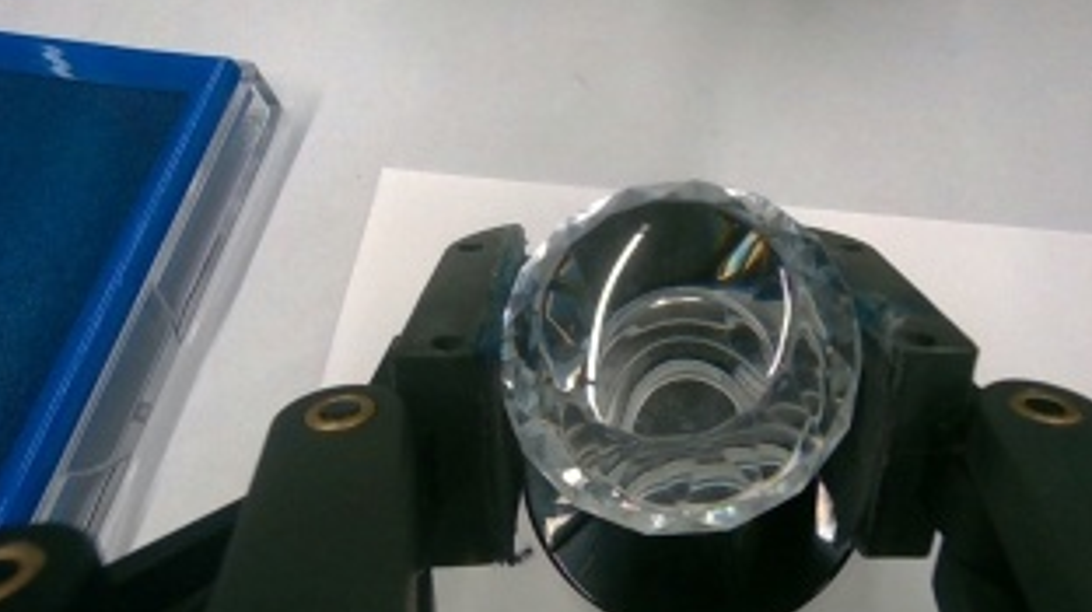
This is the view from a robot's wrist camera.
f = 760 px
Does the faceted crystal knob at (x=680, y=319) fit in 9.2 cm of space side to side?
Yes
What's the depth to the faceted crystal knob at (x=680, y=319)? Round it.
Judging by eye, the faceted crystal knob at (x=680, y=319) is 10 cm from the camera.
